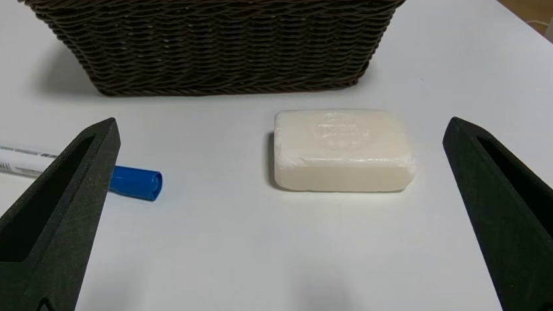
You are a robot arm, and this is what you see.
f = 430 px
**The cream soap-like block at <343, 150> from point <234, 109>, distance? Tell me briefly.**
11.9 cm

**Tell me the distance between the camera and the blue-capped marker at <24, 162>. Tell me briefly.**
Maybe 27.7 cm.

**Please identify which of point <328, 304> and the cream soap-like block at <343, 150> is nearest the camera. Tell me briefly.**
Point <328, 304> is in front.

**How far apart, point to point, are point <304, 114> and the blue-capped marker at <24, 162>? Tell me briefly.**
Somewhere around 19.2 cm.

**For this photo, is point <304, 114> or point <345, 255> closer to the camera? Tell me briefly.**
That's point <345, 255>.

